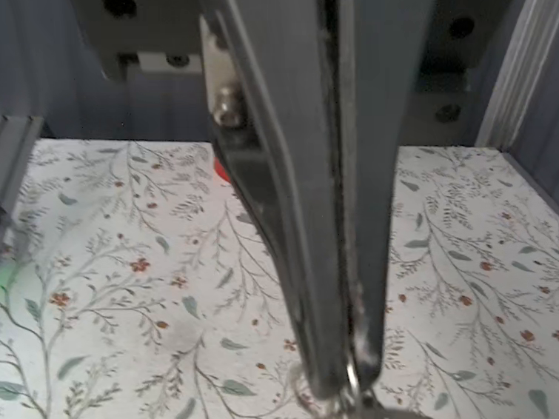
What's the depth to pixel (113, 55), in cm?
13.0
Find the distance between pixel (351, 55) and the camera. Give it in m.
0.085
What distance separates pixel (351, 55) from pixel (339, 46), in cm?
0.6
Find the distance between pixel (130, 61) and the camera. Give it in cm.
13.3
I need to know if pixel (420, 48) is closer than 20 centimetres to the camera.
yes
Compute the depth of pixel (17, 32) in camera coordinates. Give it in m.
0.703
